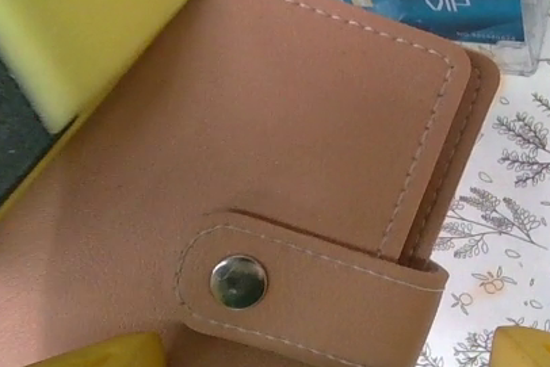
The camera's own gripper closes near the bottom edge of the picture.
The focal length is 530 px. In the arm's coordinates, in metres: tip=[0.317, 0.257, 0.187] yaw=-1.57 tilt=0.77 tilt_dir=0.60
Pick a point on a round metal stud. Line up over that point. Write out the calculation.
Round metal stud: at (239, 281)
Going straight down, the gripper lands at: (329, 356)
Error right in the picture ≈ -0.006 m
Error up in the picture ≈ 0.015 m
Picture right, in the arm's axes = (cos(yaw), sin(yaw)) = (cos(-1.57), sin(-1.57)) = (0.001, -1.000)
Picture up, in the arm's axes = (-sin(yaw), cos(yaw)) = (1.000, 0.001)
Move = error right * picture right + error up * picture up = -0.006 * (0.001, -1.000) + 0.015 * (1.000, 0.001) = (0.015, 0.006) m
New position = tip + move = (0.317, 0.257) + (0.015, 0.006) = (0.332, 0.263) m
Length of the move = sqrt(0.015^2 + 0.006^2) = 0.016 m
Lined up before the move (within 0.02 m)? 0.016 < 0.02, so yes
